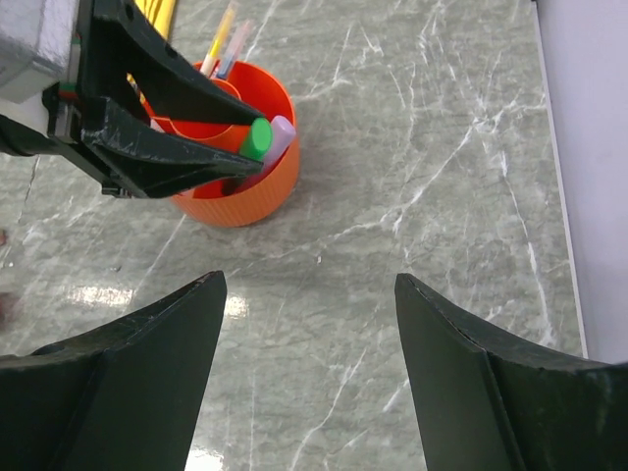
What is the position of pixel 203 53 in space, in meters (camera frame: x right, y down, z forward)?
(-0.152, -0.233, 0.495)

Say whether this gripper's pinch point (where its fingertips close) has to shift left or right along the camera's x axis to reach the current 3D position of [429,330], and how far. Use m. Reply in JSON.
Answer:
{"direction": "right", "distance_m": 0.033}

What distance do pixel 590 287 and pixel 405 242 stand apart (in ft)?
0.631

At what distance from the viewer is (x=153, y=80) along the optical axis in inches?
9.03

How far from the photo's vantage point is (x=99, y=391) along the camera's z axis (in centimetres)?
6.7

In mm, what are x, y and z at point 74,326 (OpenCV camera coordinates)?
(-250, 94, 387)

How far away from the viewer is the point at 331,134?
1.482 ft

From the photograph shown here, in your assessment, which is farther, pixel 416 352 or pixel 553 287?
pixel 553 287

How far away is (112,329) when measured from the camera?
0.293 feet

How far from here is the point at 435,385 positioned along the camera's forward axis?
0.095 meters

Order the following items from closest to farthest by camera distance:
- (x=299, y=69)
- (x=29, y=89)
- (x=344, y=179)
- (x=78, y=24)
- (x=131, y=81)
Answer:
(x=29, y=89) < (x=78, y=24) < (x=131, y=81) < (x=344, y=179) < (x=299, y=69)

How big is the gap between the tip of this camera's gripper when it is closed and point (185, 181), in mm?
149

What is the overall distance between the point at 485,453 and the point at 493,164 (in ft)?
1.371

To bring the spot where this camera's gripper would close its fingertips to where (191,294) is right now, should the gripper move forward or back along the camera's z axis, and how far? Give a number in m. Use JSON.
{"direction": "back", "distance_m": 0.034}

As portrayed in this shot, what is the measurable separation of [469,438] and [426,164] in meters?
0.393

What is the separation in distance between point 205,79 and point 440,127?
30.1cm

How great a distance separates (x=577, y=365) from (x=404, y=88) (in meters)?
0.458

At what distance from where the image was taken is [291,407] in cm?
35.8

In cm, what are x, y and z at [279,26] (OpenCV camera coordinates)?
(-5.6, -27.5, 50.8)

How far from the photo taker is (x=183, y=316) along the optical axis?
10.6 centimetres

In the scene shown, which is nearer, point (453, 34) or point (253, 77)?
point (253, 77)

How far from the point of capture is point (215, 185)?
36.0 cm

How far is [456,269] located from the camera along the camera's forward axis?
39.8 cm

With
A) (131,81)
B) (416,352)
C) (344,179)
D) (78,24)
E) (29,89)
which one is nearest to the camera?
(416,352)

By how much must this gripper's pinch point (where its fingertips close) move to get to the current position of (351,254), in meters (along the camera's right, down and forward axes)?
(0.037, 0.004, 0.255)

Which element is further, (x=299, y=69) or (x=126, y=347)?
(x=299, y=69)

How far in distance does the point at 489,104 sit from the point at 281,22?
0.948 feet
